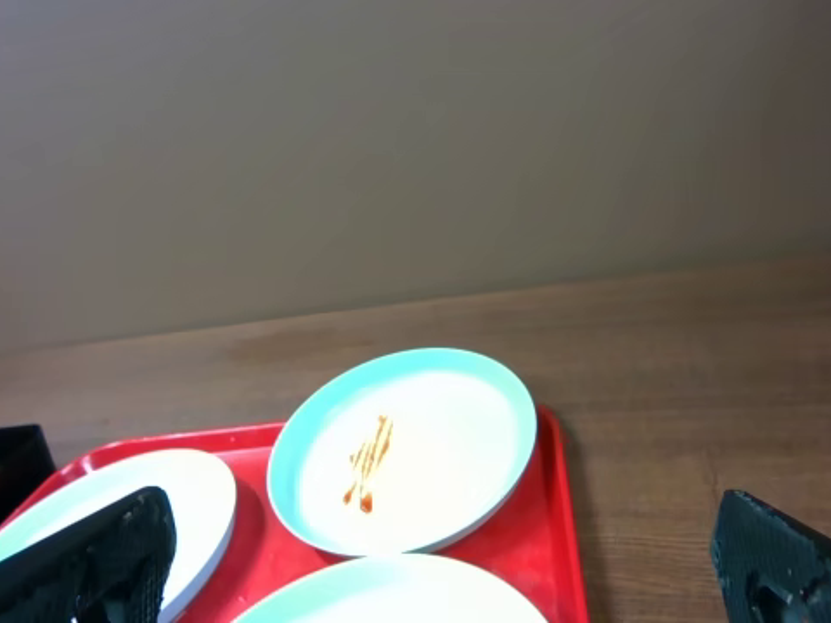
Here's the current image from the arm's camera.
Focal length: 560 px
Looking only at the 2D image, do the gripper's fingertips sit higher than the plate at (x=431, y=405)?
no

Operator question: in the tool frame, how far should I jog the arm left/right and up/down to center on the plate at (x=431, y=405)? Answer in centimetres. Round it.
left 1 cm, down 18 cm

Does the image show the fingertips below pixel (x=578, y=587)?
no

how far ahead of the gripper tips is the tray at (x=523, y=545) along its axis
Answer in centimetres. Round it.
16 cm

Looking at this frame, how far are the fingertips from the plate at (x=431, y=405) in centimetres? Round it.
34 cm

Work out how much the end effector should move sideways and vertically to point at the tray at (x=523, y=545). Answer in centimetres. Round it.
right 4 cm, down 18 cm

